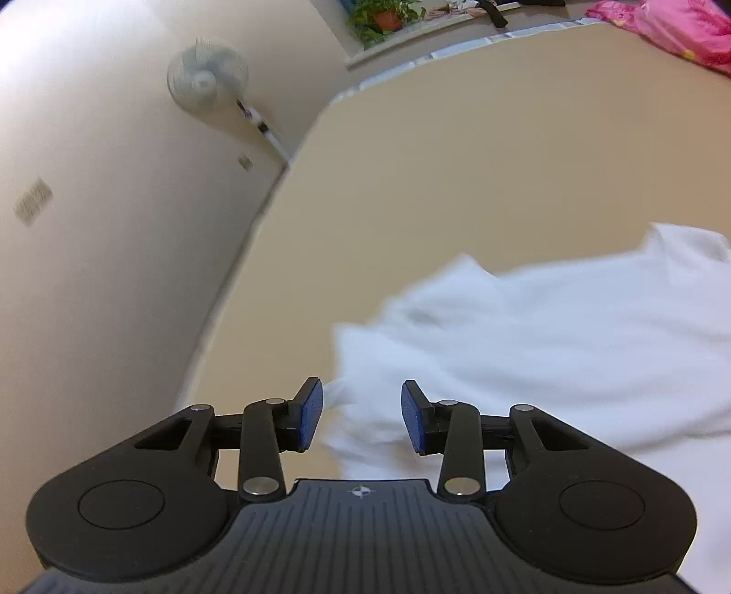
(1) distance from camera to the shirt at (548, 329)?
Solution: 27.1 cm
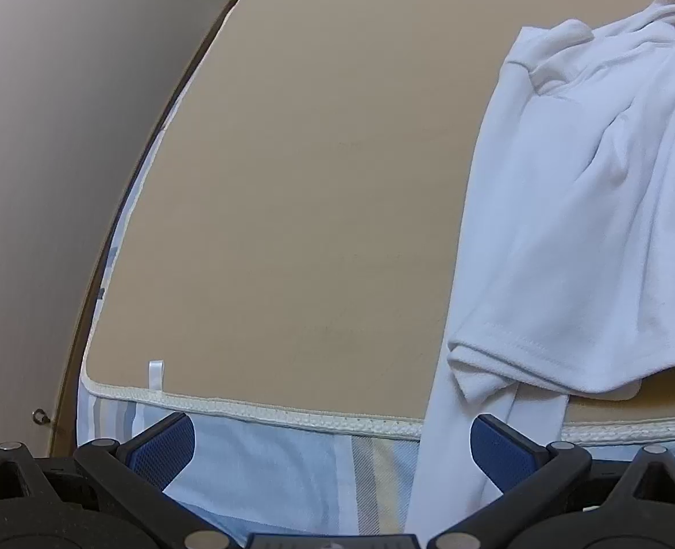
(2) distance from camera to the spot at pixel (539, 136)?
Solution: 28.9 cm
